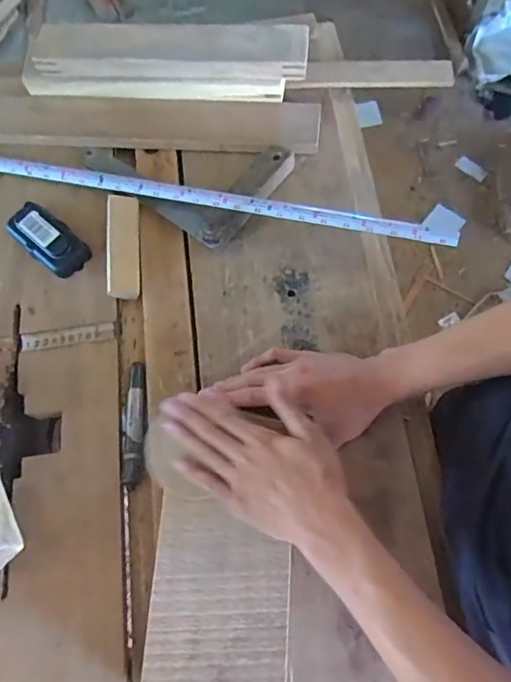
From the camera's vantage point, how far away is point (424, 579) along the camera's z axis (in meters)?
0.434

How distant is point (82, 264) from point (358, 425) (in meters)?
0.369

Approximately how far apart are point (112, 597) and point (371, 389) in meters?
0.319

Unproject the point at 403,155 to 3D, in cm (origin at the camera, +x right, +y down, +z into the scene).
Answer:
(48.3, -60.5, 162.2)

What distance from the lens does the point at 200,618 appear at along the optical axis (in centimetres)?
42.2

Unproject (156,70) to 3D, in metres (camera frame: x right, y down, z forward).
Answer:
(-0.121, -0.331, 0.616)

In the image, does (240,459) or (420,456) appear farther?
(420,456)

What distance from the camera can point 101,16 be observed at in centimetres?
194.3

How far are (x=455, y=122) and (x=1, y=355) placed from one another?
5.437 ft

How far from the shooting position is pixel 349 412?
0.463m

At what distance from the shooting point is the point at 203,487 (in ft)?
1.490

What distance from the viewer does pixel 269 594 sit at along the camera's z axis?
0.424 metres

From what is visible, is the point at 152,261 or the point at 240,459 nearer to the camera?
the point at 240,459

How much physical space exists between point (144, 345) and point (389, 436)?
0.283 meters

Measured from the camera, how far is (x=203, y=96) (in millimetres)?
643

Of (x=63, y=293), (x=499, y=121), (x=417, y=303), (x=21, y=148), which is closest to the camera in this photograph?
(x=63, y=293)

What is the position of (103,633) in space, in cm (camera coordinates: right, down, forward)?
(-14.2, 27.4, 46.8)

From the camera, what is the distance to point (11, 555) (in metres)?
0.455

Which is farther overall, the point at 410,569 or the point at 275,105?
the point at 275,105

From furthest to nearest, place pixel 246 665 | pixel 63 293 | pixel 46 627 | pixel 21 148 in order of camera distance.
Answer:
pixel 21 148
pixel 63 293
pixel 46 627
pixel 246 665

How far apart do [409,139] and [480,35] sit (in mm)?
451

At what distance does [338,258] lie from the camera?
560 millimetres

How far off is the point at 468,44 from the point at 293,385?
5.777 ft
